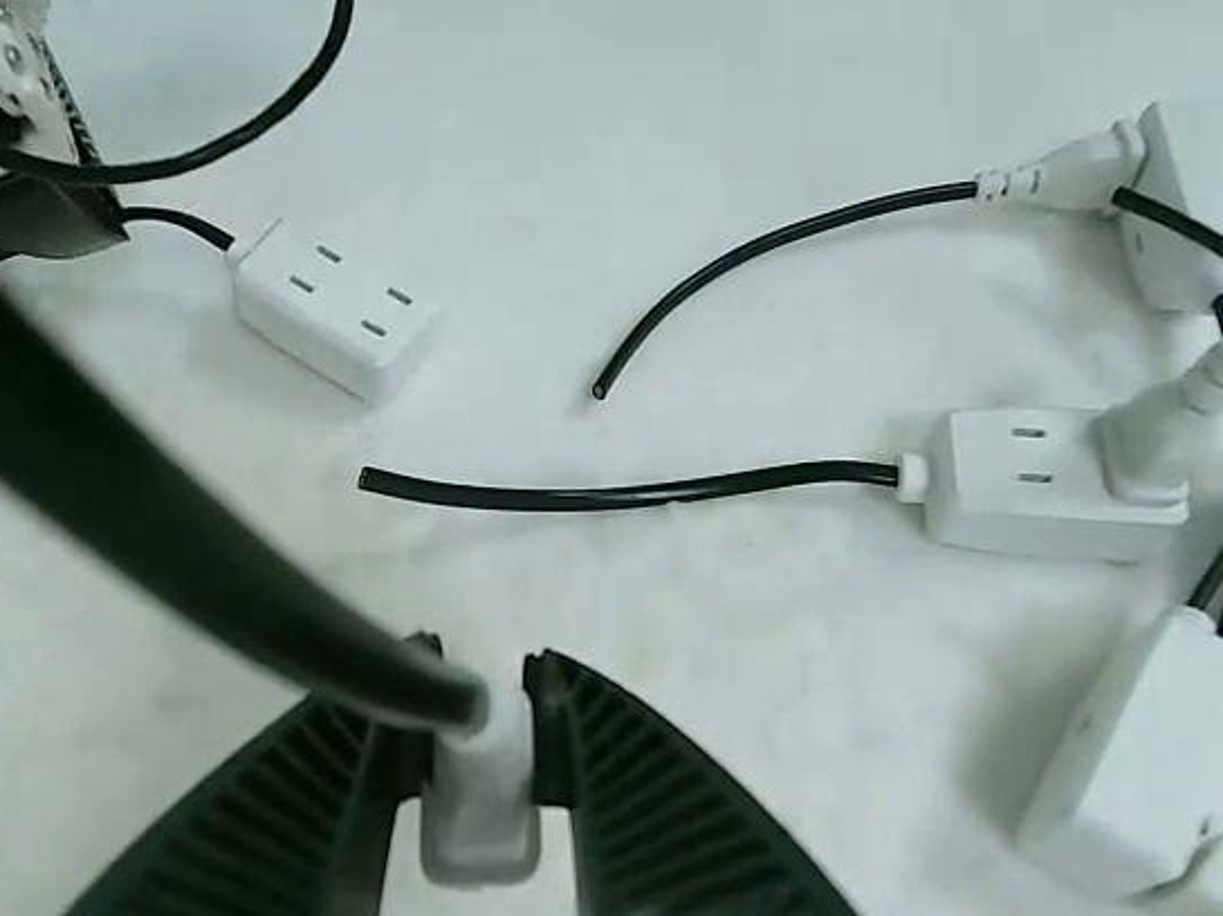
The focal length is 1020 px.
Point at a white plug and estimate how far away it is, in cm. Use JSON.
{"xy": [479, 816], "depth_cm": 12.3}
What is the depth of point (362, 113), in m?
0.327
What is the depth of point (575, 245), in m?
0.291
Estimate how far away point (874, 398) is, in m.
0.256
